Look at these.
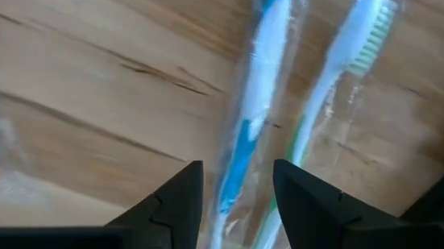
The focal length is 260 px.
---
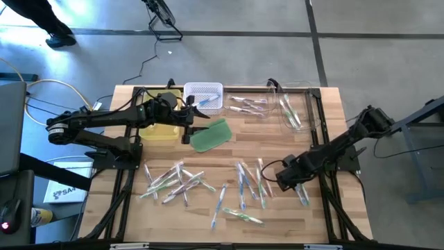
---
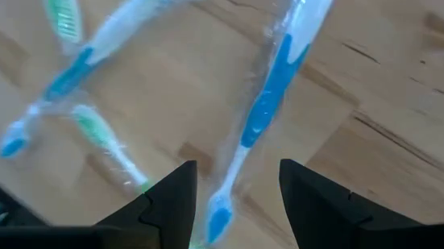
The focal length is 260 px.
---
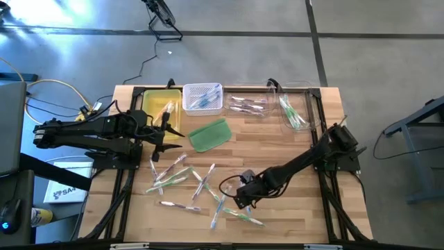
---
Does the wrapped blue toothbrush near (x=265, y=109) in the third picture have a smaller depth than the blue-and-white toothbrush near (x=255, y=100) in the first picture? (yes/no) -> No
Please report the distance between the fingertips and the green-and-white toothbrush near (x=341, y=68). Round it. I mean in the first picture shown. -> 6 cm
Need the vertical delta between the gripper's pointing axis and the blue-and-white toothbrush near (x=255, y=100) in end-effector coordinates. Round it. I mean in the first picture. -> Up by 3 cm
